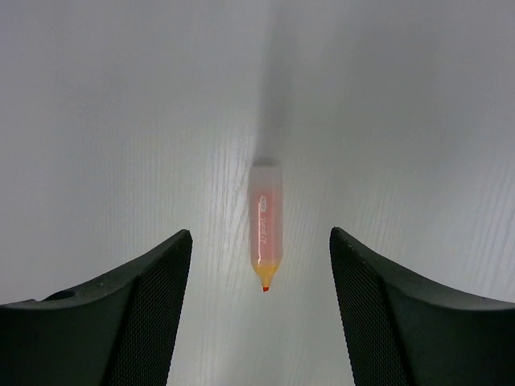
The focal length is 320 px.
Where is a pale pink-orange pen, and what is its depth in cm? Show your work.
Pixel: (266, 229)
Edges: (265, 166), (265, 291)
Span in the image = 291 − 166 = 125 px
Actual span ≈ 10.4 cm
Distance from the camera = focal length × actual span / span in the image = 320 × 10.4 / 125 = 26.6 cm
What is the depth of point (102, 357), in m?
0.068
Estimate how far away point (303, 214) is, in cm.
25.0
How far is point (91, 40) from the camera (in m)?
0.235
